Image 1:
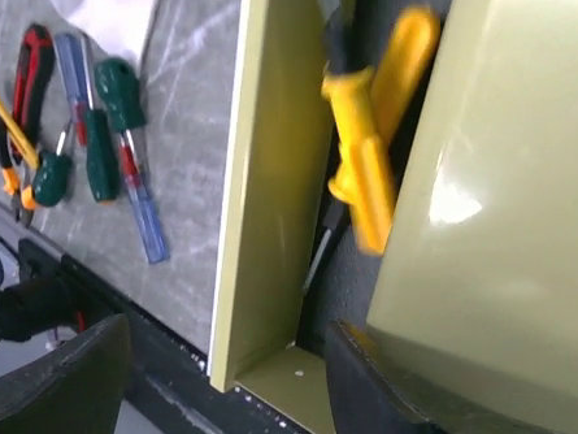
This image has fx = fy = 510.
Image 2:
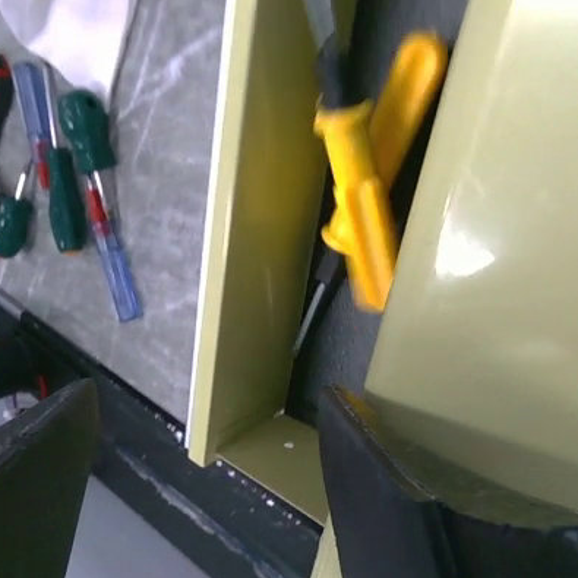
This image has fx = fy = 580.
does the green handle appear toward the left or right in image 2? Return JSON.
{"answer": "left"}

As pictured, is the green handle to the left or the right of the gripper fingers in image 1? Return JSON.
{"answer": "left"}

